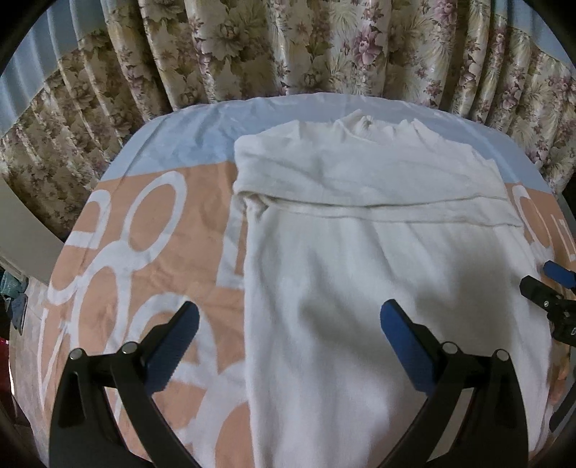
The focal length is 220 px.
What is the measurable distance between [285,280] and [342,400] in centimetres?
10.6

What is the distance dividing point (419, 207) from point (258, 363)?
0.22 metres

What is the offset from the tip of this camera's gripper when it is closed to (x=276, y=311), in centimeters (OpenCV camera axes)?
(-0.9, 2.3, 3.3)

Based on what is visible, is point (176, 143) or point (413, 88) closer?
point (176, 143)

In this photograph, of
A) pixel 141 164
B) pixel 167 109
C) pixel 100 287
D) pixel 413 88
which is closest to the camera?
pixel 100 287

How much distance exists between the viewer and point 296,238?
203 millimetres

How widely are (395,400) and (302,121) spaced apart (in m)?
0.35

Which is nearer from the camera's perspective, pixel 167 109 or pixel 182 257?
pixel 182 257

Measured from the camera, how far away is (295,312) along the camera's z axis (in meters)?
0.16

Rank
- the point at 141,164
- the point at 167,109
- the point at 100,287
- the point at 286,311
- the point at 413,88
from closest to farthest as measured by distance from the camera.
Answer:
the point at 286,311, the point at 100,287, the point at 141,164, the point at 413,88, the point at 167,109

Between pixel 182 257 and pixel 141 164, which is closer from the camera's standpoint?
pixel 182 257

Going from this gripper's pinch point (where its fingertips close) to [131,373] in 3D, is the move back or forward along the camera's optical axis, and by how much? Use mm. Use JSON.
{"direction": "back", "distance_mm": 82}

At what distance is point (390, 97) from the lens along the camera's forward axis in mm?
550

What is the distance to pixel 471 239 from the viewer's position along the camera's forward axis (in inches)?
7.22

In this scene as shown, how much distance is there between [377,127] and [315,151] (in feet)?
0.42

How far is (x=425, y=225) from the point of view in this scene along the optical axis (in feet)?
0.65

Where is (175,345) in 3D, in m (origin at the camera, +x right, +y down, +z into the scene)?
(-0.049, 0.047, 0.079)

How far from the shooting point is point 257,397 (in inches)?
4.96

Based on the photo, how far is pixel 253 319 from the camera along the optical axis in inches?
6.27

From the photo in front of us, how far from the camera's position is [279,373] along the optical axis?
0.446 feet

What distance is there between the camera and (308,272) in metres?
0.18

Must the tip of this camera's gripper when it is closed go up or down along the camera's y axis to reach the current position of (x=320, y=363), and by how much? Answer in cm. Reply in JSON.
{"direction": "down", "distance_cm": 5.6}

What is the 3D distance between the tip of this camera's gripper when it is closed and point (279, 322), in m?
0.04

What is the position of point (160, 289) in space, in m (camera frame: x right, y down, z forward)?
(-0.124, 0.052, 0.186)

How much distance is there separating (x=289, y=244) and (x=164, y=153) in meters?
0.28

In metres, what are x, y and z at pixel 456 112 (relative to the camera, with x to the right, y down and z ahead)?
(0.531, -0.392, 0.462)

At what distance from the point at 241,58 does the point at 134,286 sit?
0.63 metres
